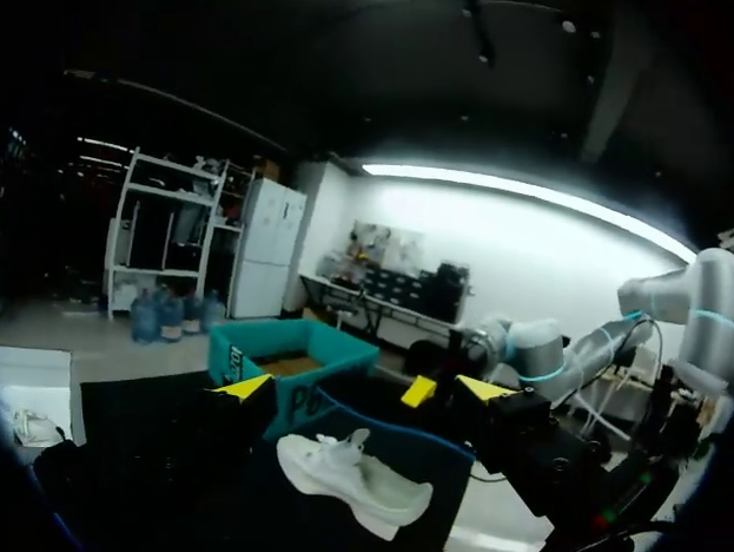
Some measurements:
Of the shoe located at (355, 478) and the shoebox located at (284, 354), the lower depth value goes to the shoe.
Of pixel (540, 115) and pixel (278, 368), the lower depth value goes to pixel (278, 368).
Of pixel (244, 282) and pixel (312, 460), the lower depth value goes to pixel (312, 460).
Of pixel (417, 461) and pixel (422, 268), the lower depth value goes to pixel (417, 461).
